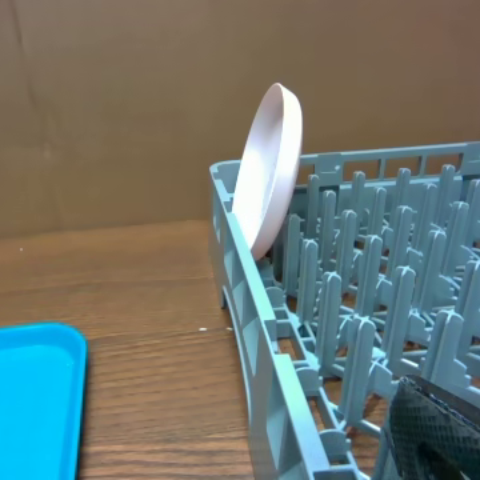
The approach-axis offset between the TCP and the grey dish rack near [404, 286] is 7.5 in.
For alignment with the grey dish rack near [404, 286], the direction of travel is right.
